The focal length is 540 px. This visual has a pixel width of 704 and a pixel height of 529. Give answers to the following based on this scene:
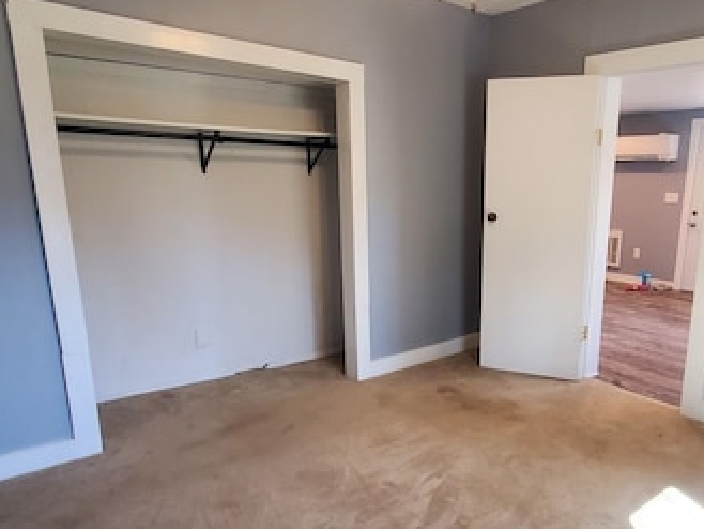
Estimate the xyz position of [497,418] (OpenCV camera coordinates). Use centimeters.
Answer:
(81, 85, 282)

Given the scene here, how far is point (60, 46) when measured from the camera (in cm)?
301

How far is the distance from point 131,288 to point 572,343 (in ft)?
8.71

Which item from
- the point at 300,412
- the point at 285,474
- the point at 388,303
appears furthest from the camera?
the point at 388,303

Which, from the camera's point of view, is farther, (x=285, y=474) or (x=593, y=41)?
(x=593, y=41)

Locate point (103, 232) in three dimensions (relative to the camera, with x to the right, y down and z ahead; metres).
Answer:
(-1.27, -0.14, 3.35)

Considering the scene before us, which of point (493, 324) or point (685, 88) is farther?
point (685, 88)

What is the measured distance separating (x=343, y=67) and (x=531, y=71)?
125 cm

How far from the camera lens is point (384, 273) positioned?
3598mm

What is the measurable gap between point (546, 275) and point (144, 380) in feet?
8.29

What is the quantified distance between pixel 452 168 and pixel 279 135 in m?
1.14

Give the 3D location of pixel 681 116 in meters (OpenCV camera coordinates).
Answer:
(4.05, -1.82, 6.14)

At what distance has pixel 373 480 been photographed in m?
2.32

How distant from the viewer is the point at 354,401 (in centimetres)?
320

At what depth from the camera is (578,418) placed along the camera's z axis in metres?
2.74

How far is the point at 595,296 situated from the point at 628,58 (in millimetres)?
1405

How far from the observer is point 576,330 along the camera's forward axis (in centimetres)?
326

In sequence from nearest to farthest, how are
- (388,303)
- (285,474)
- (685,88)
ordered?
1. (285,474)
2. (388,303)
3. (685,88)

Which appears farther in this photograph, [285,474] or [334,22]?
[334,22]

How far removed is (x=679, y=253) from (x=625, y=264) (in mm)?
823

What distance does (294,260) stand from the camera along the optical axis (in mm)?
3892

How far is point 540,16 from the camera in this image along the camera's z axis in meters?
3.45

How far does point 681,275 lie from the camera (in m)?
6.01
